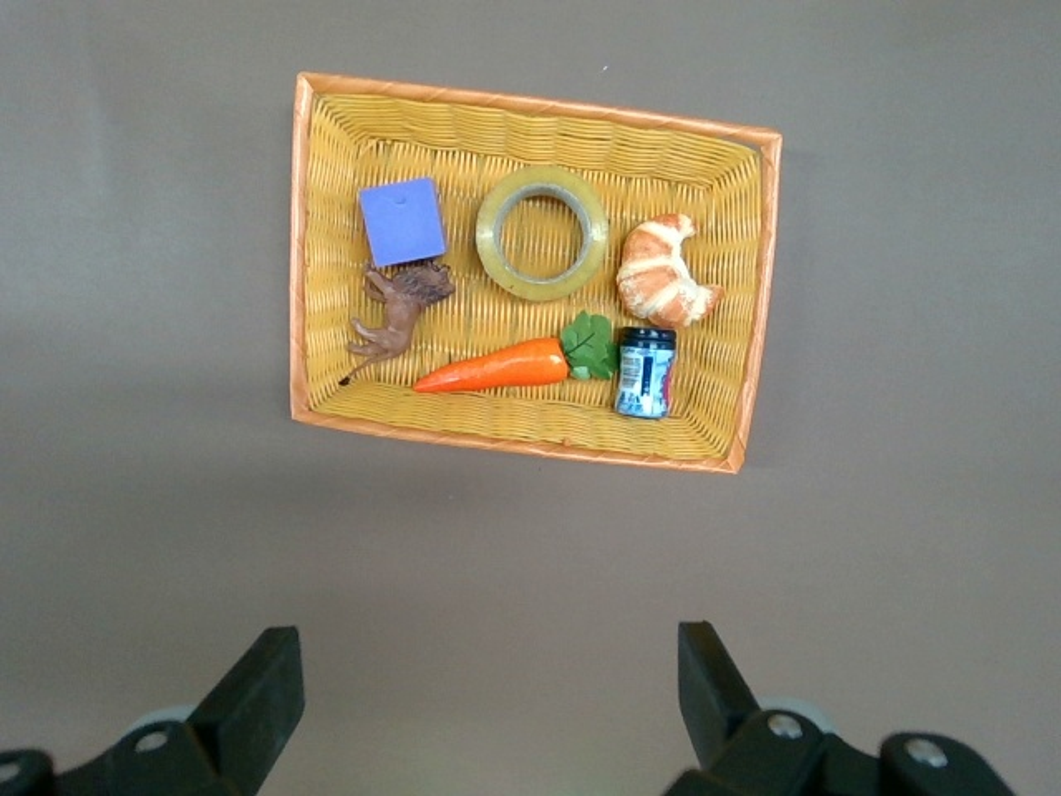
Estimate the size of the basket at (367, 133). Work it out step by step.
True size ≈ 39.4 cm
Opposite edges: (291, 249), (766, 302)
Apparent size = sqrt((766 - 291)^2 + (302 - 249)^2) = 478 px
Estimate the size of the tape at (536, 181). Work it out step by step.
True size ≈ 11.3 cm
Opposite edges: (542, 166), (542, 300)
Apparent size = 300 - 166 = 134 px
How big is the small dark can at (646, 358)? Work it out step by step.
True size ≈ 7.7 cm
Opposite edges: (642, 416), (649, 328)
Apparent size = sqrt((649 - 642)^2 + (416 - 328)^2) = 88 px
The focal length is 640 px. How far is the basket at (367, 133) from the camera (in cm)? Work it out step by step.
Distance from the camera = focal length * true size / apparent size = 640 * 39.4 / 478 = 52.8 cm
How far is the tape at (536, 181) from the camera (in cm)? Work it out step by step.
Distance from the camera = focal length * true size / apparent size = 640 * 11.3 / 134 = 54.0 cm
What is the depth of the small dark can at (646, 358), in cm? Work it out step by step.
Distance from the camera = focal length * true size / apparent size = 640 * 7.7 / 88 = 56.0 cm
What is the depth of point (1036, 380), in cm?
59.9
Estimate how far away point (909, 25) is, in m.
0.56
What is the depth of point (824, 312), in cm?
59.0
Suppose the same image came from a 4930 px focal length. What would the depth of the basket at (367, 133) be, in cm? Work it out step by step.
Distance from the camera = focal length * true size / apparent size = 4930 * 39.4 / 478 = 406.4 cm
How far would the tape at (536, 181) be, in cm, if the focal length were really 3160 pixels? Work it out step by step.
Distance from the camera = focal length * true size / apparent size = 3160 * 11.3 / 134 = 266.5 cm
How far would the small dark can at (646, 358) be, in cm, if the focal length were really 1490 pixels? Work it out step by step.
Distance from the camera = focal length * true size / apparent size = 1490 * 7.7 / 88 = 130.4 cm
